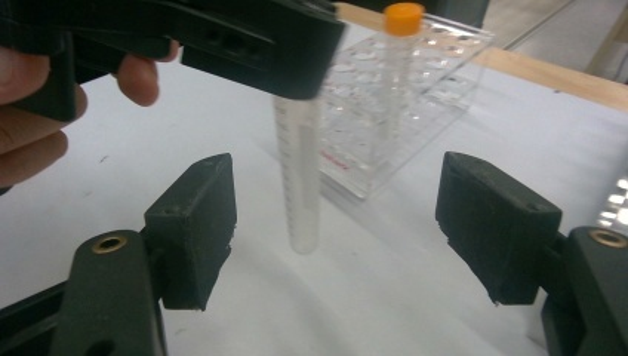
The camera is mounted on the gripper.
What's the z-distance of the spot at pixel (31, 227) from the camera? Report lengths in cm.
23.6

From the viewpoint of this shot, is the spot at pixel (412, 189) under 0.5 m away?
yep

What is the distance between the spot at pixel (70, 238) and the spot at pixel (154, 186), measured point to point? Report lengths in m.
0.066

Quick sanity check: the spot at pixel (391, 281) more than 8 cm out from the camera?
yep

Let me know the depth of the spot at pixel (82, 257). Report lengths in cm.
6.3

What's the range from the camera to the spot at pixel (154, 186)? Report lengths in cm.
26.0

